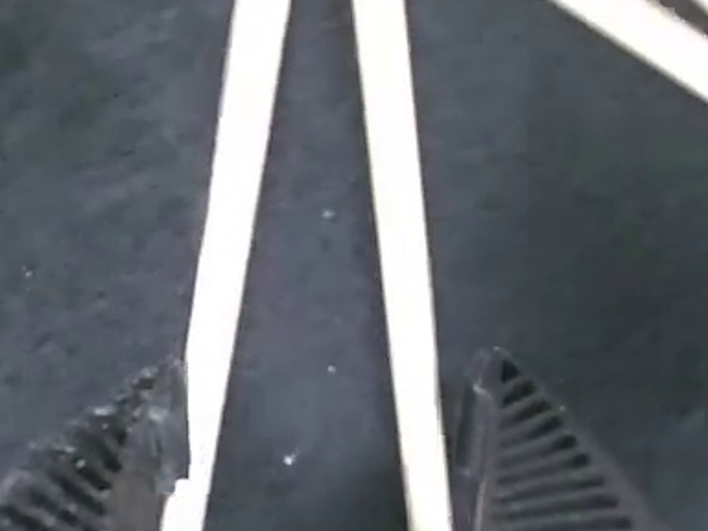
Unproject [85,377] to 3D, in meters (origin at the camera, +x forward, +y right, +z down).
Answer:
(0.120, -0.039, 0.016)

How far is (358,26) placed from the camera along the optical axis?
0.117 metres

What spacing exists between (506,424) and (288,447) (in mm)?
37

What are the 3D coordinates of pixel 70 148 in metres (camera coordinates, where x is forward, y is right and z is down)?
(0.111, -0.038, -0.016)

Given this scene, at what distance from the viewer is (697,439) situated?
15.0 cm

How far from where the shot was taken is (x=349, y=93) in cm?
11.9

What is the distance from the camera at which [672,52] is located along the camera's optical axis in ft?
0.427

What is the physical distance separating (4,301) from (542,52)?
85 millimetres

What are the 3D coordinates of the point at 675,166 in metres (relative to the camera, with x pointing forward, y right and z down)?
(0.135, 0.049, -0.015)

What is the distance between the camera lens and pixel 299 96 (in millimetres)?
117

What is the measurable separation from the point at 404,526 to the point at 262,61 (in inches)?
3.09

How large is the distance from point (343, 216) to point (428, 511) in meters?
0.052

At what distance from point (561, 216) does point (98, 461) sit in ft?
0.253

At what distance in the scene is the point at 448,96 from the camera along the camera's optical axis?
4.85 inches

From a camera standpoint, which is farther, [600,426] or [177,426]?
[600,426]

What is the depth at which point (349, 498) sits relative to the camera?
0.446 feet

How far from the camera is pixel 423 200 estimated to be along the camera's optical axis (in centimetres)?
12.6

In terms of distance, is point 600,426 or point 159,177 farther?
point 600,426

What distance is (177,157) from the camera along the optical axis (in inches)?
4.52

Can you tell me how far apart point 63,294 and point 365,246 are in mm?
45
